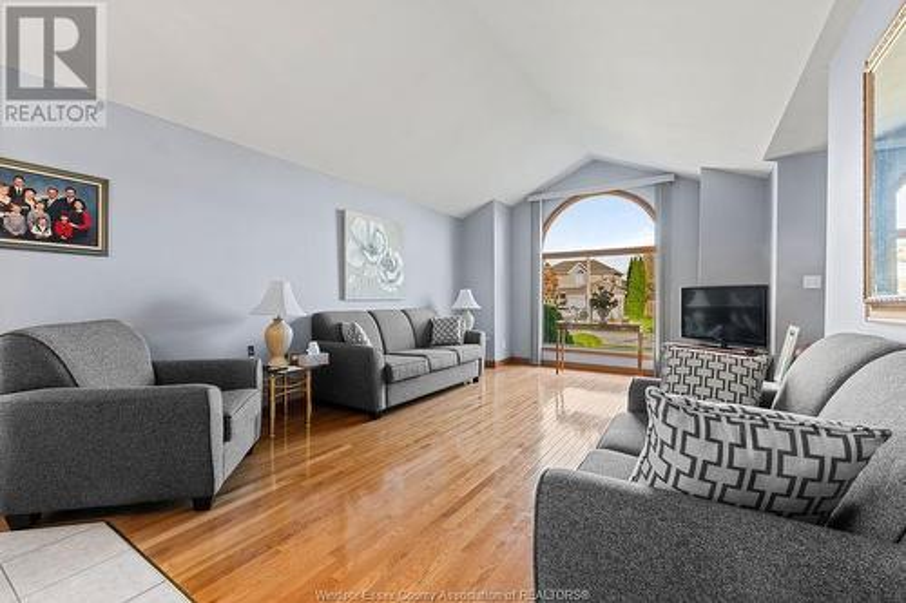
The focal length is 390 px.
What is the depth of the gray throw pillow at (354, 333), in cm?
371.7
